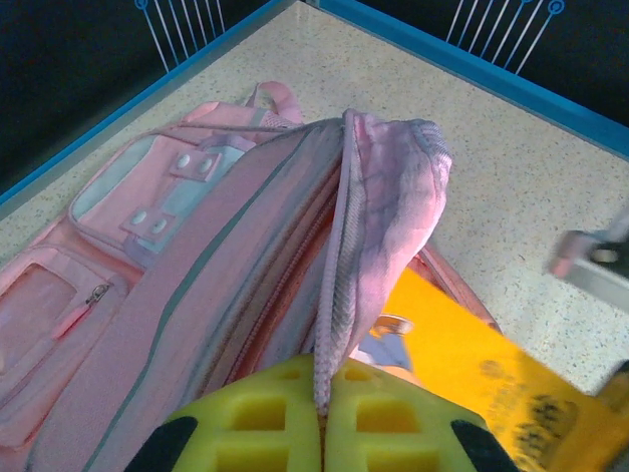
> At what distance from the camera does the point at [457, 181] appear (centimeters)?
44 cm
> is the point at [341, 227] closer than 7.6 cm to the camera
no
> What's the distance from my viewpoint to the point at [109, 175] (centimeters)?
37 cm
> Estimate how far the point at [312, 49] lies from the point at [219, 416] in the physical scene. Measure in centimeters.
56 cm
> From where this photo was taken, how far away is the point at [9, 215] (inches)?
16 in
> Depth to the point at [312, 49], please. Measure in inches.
21 in
